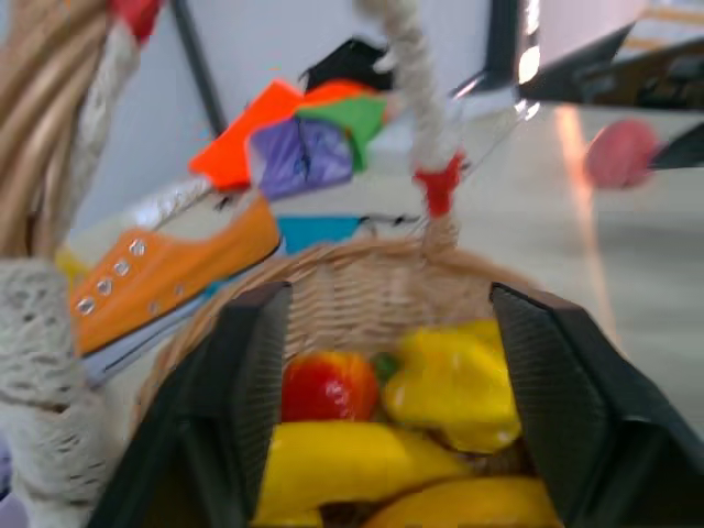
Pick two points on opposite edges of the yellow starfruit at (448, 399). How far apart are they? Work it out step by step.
Real span ≈ 6.3 cm
Edges: (432, 329), (460, 451)
Span in the image = √((460 − 432)² + (451 − 329)²) = 125 px
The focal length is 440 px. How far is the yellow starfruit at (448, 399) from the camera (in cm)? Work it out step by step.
Depth = focal length × real span / span in the image = 440 × 6.3 / 125 = 22.2 cm
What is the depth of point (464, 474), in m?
0.203
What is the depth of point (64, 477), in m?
0.083
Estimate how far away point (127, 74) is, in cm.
7.5
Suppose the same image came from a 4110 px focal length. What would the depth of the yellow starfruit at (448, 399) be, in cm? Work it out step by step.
Depth = focal length × real span / span in the image = 4110 × 6.3 / 125 = 207.1 cm
